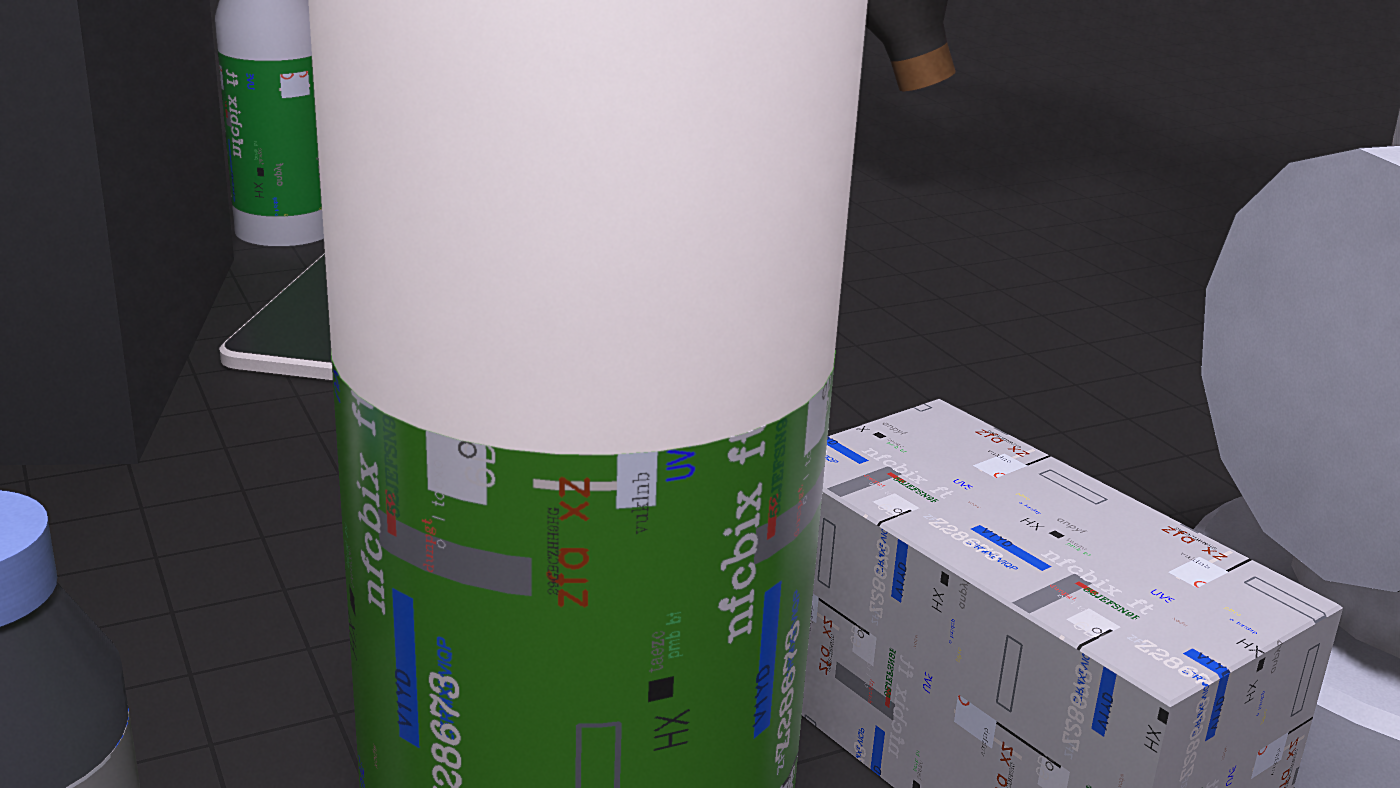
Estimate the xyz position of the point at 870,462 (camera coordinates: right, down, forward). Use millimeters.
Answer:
(45, 18, 405)

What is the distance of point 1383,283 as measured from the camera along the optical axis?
1.184 feet

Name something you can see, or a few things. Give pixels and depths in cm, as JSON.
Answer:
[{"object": "box", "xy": [1043, 625], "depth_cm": 34.0}]

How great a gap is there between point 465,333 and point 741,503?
53mm

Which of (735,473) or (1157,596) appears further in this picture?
(1157,596)

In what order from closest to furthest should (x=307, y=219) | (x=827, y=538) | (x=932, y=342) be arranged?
(x=827, y=538)
(x=932, y=342)
(x=307, y=219)

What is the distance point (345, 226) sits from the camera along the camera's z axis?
0.761 ft

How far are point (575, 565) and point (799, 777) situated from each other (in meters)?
0.184

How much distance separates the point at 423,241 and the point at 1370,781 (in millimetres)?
292

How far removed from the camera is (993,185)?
870 millimetres

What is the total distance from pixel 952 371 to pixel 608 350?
1.415 ft

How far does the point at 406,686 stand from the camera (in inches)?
10.22

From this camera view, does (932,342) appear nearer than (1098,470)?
No

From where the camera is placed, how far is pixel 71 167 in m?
0.486

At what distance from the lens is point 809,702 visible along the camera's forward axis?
0.418 m

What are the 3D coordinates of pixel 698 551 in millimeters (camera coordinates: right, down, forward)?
(0, 25, 242)

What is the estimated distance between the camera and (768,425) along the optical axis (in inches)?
9.49

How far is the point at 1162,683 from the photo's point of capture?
0.321m
